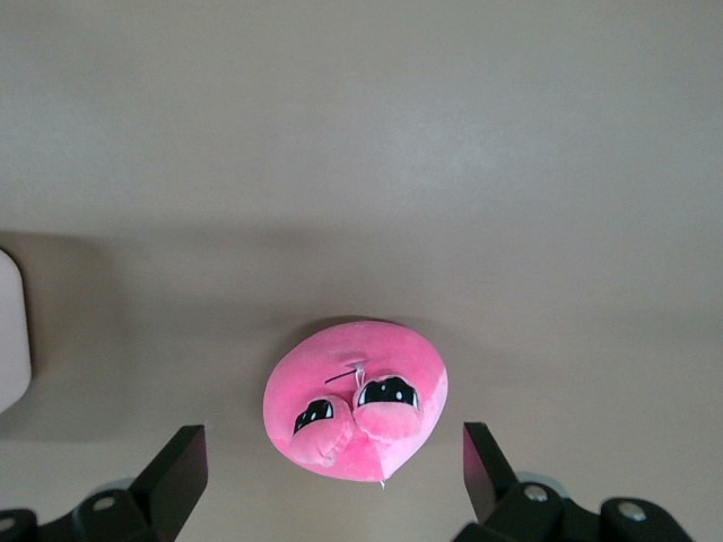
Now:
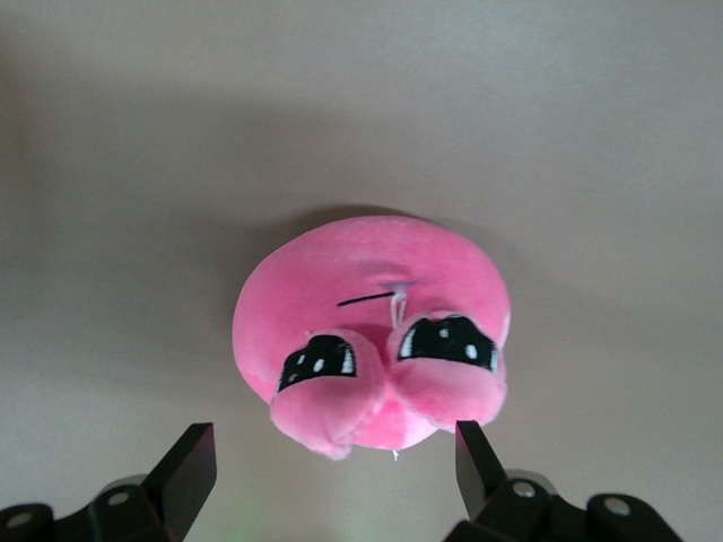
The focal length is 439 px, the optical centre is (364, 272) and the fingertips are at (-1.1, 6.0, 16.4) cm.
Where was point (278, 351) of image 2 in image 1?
[291, 417]
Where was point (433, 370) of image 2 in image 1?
[376, 408]
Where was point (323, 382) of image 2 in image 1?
[315, 423]
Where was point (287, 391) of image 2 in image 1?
[297, 434]
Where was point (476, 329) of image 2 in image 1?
[403, 382]
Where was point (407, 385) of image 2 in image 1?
[363, 419]
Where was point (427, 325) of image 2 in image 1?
[374, 384]
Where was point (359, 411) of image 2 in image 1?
[337, 436]
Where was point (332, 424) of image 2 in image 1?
[322, 445]
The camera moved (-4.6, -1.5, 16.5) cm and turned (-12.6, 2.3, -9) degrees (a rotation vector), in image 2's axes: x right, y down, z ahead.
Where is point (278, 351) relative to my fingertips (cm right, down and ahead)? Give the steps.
Match in image 1: (291, 417)
Lens distortion: small
Without the rotation = (291, 417) rotated by (12.6, -2.3, 9) degrees = (263, 303)
Disparity in y = 303 - 351 = -48 px
Pixels from centre = 303 - 272 = 31 px
Depth = (focal length · move down - pixels from centre · move ahead) / disparity = (439 · (-1.5) - 31 · 16.5) / (-48) = (-658.5 - 511.5) / (-48) = -1170 / (-48) = 24.4 cm
Right of the camera = (x - centre x) · depth / focal length = (278 - 364) · 24.4 / 439 = -4.8 cm
Down from the camera = (y - centre y) · depth / focal length = (351 - 272) · 24.4 / 439 = 4.4 cm
From the fingertips = (right, down, depth) - fingertips = (-4.8, 4.4, 24.4) - (-1.1, 6.0, 16.4) = (-3.7, -1.6, 8.0) cm
If I closed now, would that point be between the fingertips? no
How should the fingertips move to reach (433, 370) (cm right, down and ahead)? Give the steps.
Match in image 1: (376, 408)
Lens distortion: small
Without the rotation = (376, 408) rotated by (12.6, -2.3, 9) degrees = (345, 307)
Disparity in x = 345 - 433 = -88 px
Pixels from centre = 345 - 364 = -19 px
Depth = (focal length · move right - pixels from centre · move ahead) / disparity = (439 · (-4.6) - (-19) · 16.5) / (-88) = (-2019.4 - (-313.5)) / (-88) = -1705.9 / (-88) = 19.4 cm
Right of the camera = (x - centre x) · depth / focal length = (433 - 364) · 19.4 / 439 = 3.0 cm
Down from the camera = (y - centre y) · depth / focal length = (370 - 272) · 19.4 / 439 = 4.3 cm
From the fingertips = (right, down, depth) - fingertips = (3.0, 4.3, 19.4) - (-1.1, 6.0, 16.4) = (4.1, -1.7, 3.0) cm
If I closed now, would that point be between the fingertips? no
